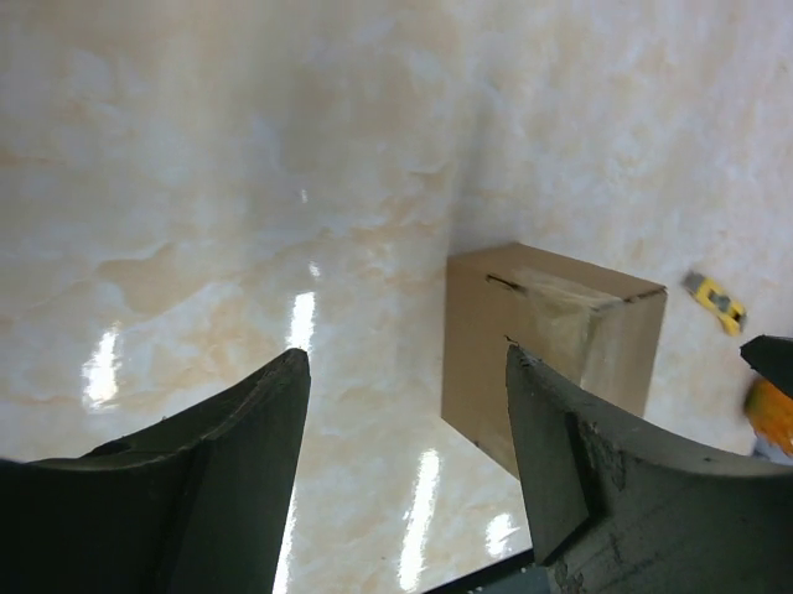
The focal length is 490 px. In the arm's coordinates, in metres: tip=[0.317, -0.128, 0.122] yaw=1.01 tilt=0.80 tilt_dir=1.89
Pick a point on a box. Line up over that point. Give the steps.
Box: at (587, 318)
Going straight down, the gripper lands at: (286, 285)
Error right in the picture ≈ 0.097 m
Error up in the picture ≈ -0.006 m
Picture right, in the arm's axes = (cos(yaw), sin(yaw)) = (cos(1.01), sin(1.01)) = (0.532, 0.847)
Picture up, in the arm's axes = (-sin(yaw), cos(yaw)) = (-0.847, 0.532)
Move = error right * picture right + error up * picture up = 0.097 * (0.532, 0.847) + (-0.006) * (-0.847, 0.532) = (0.057, 0.079) m
New position = tip + move = (0.317, -0.128) + (0.057, 0.079) = (0.374, -0.049) m
Distance to move = sqrt(0.057^2 + 0.079^2) = 0.097 m
Lined up before the move (within 0.02 m)? 0.097 >= 0.02, so no
